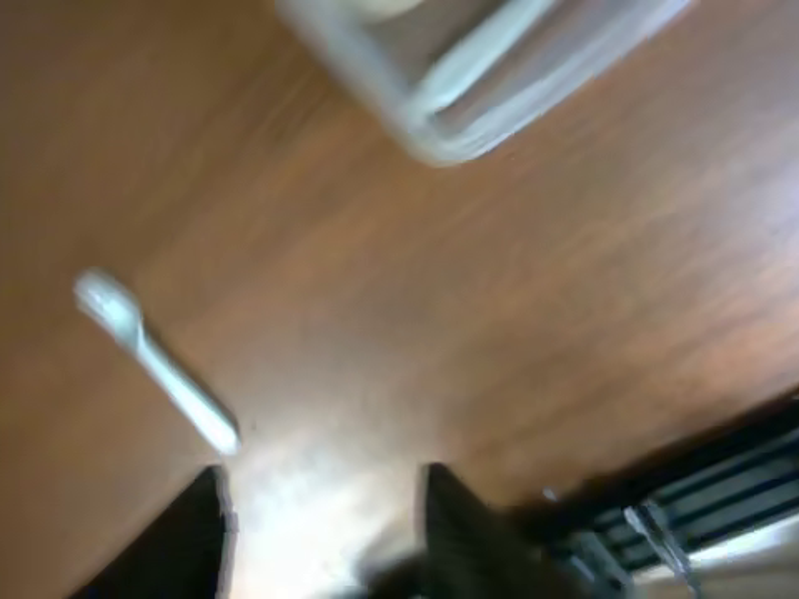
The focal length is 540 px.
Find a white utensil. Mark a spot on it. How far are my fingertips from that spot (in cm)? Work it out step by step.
Where the fingertips would meet: pixel (324, 492), depth: about 9.5 cm
White utensil: pixel (107, 301), depth: about 38.2 cm
Ahead = object depth - fingertip depth = 38.2 - 9.5 = 28.7 cm
Right of the fingertips: about -15.6 cm
Down from the fingertips: about -3.3 cm
Total distance = sqrt(ahead^2 + right^2 + down^2) = sqrt(28.7^2 + (-15.6)^2 + (-3.3)^2) = 32.8 cm
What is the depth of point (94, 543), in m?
0.475
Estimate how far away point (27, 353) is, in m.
0.414
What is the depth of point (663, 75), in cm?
28.4
